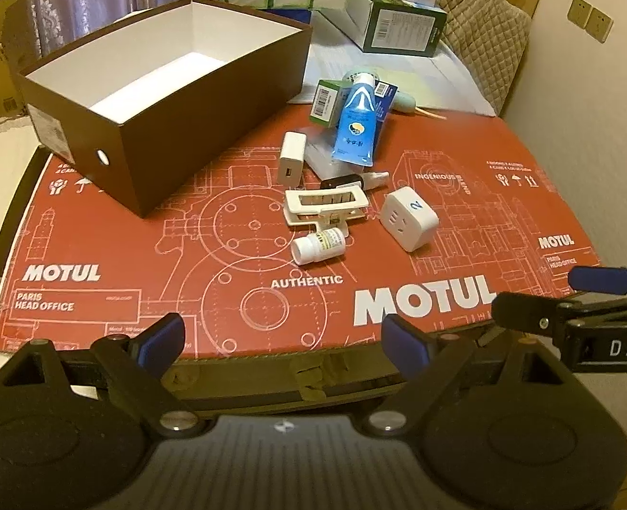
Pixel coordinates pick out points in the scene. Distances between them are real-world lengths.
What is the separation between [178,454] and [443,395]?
0.06 metres

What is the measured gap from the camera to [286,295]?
0.32m

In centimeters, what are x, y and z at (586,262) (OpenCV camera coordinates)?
(42.0, 2.0, 42.8)

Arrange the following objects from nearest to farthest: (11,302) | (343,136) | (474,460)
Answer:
1. (474,460)
2. (11,302)
3. (343,136)

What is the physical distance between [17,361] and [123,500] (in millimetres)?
58

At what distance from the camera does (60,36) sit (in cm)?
118.6

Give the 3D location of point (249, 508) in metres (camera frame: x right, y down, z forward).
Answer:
(-0.008, 0.037, 0.042)

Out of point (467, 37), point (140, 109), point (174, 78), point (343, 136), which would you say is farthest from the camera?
point (467, 37)

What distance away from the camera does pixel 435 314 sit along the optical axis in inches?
13.34

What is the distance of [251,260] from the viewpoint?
0.34 metres

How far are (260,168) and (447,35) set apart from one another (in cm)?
80.7

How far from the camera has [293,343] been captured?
0.30 meters

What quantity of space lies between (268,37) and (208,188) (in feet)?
0.94

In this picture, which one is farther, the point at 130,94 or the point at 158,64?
the point at 158,64

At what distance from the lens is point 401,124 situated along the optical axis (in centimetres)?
53.1

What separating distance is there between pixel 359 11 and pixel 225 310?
0.68 metres

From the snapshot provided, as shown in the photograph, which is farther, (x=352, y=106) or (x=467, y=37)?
(x=467, y=37)

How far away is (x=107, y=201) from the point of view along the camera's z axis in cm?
34.5

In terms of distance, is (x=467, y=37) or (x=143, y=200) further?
(x=467, y=37)

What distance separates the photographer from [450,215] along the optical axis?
0.42m

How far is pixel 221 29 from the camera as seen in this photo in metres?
0.50

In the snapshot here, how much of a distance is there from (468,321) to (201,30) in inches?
24.14

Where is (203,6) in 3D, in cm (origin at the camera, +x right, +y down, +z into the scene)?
(-18.0, -42.1, 48.0)
